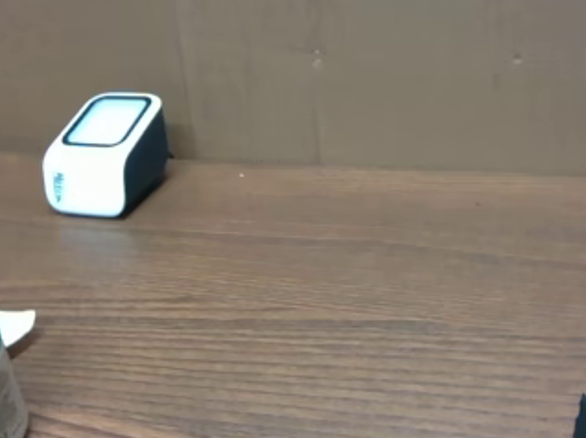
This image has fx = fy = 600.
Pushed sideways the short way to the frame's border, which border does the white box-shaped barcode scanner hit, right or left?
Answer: Left.
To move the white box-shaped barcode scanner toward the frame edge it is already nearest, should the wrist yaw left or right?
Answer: Right.
